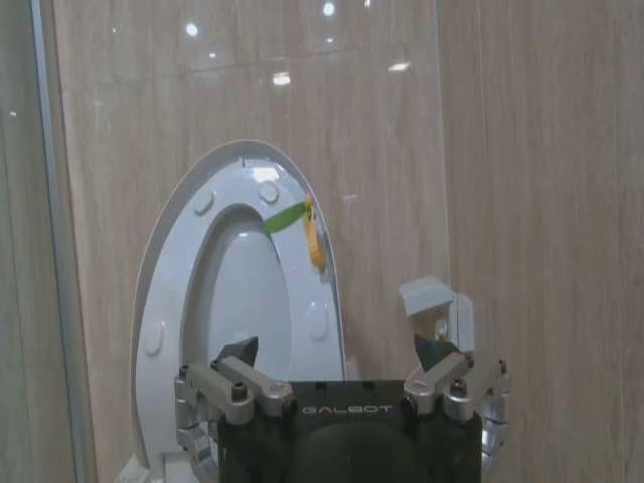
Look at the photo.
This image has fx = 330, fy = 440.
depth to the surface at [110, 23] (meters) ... 0.928
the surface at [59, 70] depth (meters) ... 0.940
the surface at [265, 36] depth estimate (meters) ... 0.892
